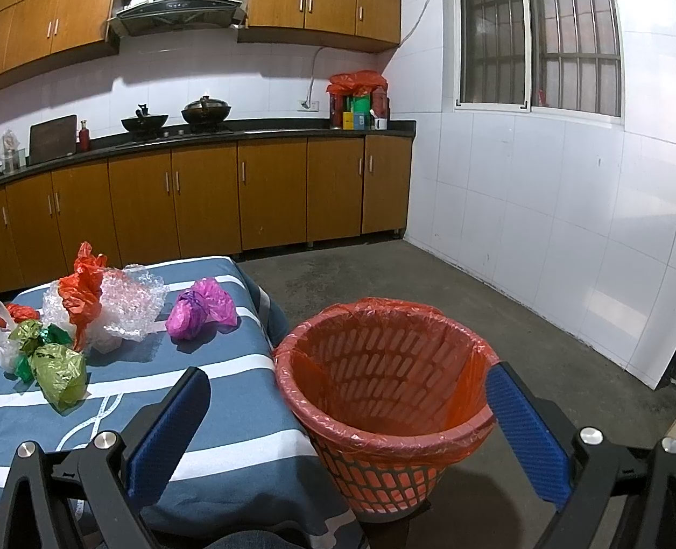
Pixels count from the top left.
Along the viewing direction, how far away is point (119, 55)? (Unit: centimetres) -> 151.1 cm.
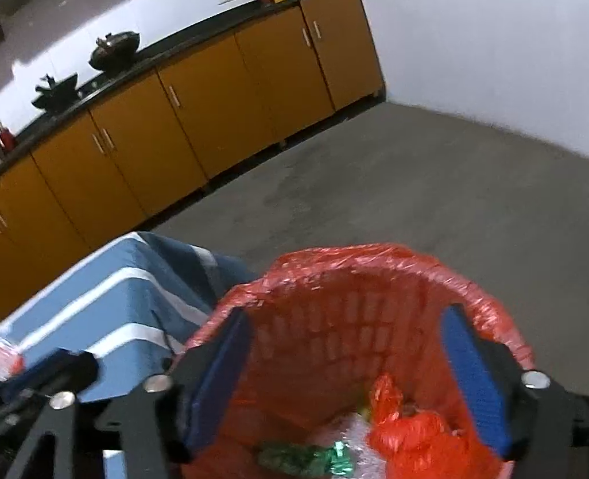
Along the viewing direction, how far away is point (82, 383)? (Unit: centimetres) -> 15.4 cm.
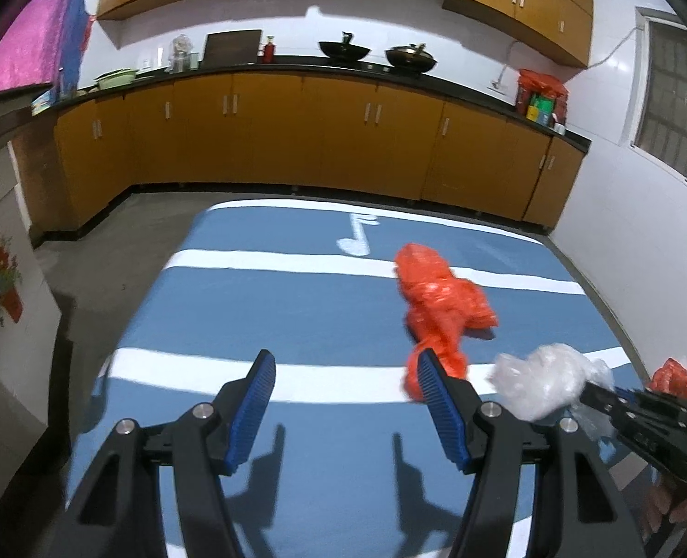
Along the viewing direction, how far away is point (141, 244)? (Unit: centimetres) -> 106.0 cm.
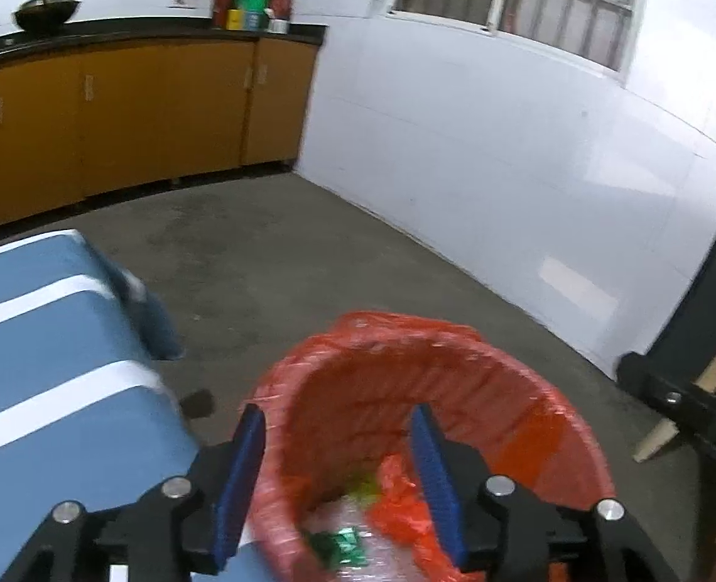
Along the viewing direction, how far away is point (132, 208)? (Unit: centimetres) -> 142.0 cm.
